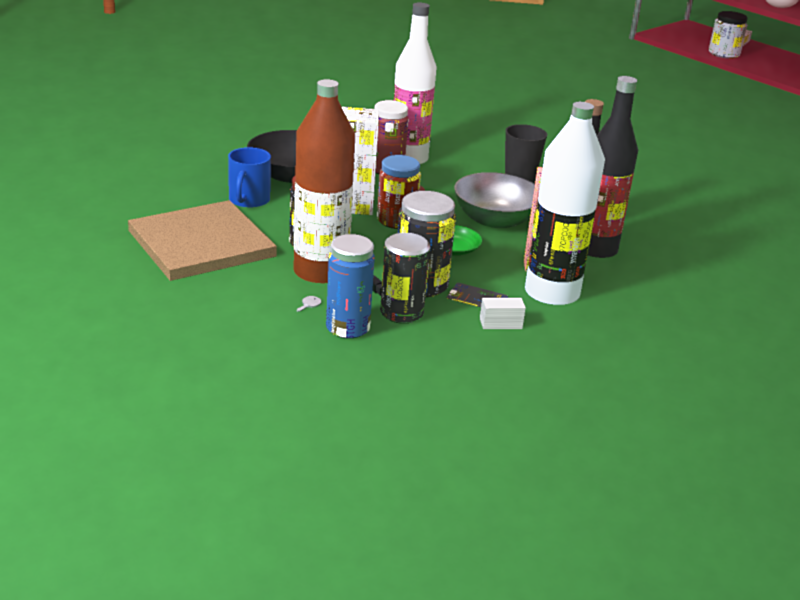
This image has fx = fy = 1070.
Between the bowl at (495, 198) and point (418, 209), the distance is 0.39 m.
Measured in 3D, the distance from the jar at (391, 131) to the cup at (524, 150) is 0.25 m.
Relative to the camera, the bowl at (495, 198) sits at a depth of 1.95 m.
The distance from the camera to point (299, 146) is 1.58 m.
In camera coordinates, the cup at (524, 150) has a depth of 1.96 m.
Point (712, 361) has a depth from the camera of 1.57 m.
